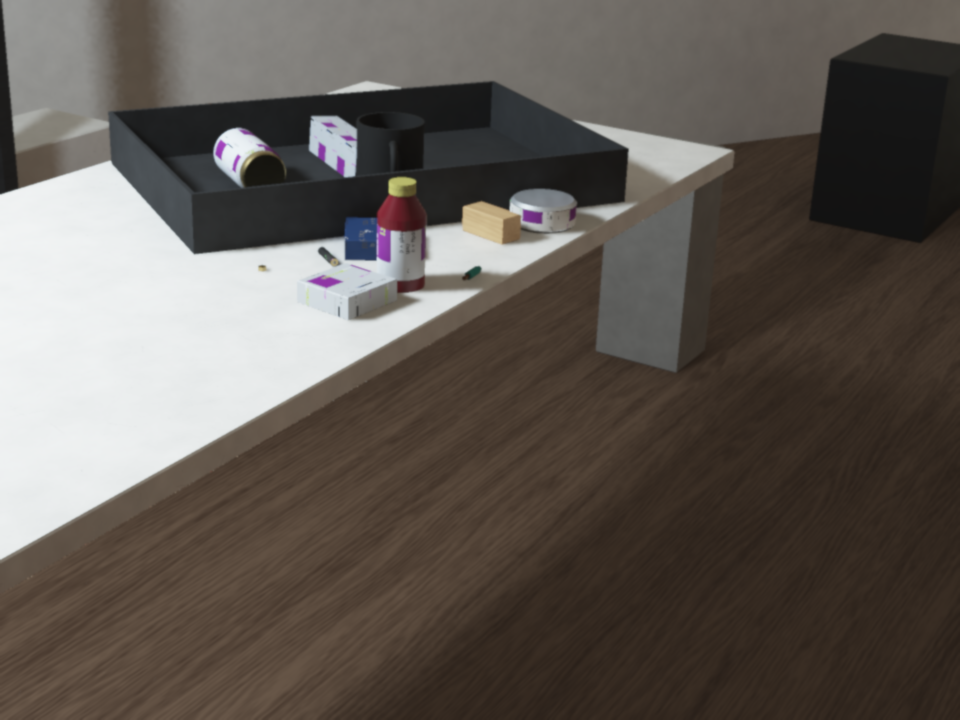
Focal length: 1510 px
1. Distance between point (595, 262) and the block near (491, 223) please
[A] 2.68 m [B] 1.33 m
A
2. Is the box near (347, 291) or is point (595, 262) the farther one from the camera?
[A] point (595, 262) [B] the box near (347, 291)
A
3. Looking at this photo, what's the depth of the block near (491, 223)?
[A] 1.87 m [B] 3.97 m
A
